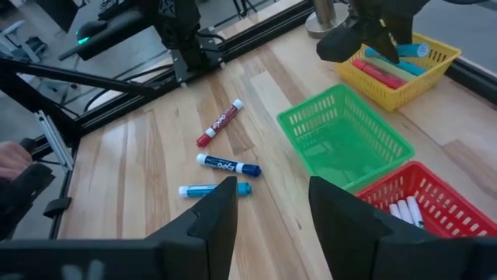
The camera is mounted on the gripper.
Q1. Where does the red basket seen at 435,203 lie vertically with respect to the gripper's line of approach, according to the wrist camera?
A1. 3.8 inches down

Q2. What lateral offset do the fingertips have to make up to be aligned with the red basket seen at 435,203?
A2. 7.2 inches to the right

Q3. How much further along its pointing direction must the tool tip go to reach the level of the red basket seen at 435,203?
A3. 4.9 inches

